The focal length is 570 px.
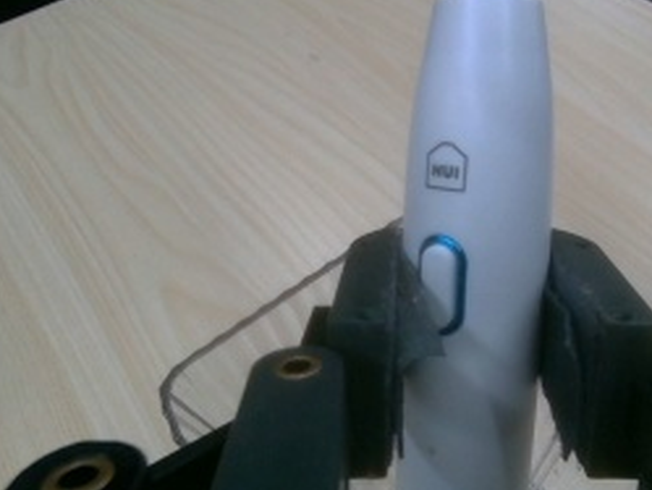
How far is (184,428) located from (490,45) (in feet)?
0.670

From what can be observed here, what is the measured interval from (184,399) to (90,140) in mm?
177

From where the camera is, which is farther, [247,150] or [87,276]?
[247,150]

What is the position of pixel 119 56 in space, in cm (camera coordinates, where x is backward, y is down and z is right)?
(-39.0, -12.2, -13.1)

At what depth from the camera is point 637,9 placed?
34.7 cm

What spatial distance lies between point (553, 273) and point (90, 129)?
0.323 metres

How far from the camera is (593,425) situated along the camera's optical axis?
71mm

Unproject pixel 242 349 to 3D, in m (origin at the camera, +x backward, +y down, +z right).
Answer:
(-0.255, 0.045, -0.035)

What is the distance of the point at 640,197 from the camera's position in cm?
26.2

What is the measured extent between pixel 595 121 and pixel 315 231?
6.52 inches

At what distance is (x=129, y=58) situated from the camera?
38.8 cm

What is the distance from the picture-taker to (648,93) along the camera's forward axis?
301mm

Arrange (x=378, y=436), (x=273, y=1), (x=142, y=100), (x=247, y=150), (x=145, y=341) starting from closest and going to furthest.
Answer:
(x=378, y=436), (x=145, y=341), (x=247, y=150), (x=142, y=100), (x=273, y=1)

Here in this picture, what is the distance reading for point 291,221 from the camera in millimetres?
290

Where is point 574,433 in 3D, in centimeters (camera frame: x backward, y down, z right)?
(-7.4, 2.6, 3.4)

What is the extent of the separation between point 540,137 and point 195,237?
0.762ft

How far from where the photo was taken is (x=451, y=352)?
0.087 metres

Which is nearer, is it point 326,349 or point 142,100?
point 326,349

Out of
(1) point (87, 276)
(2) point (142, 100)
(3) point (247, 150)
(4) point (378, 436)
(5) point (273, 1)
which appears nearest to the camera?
(4) point (378, 436)

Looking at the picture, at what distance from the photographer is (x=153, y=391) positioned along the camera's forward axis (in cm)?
25.1

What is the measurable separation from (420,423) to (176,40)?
360mm

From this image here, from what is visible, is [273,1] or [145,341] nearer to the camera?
[145,341]

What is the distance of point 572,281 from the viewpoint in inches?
3.16
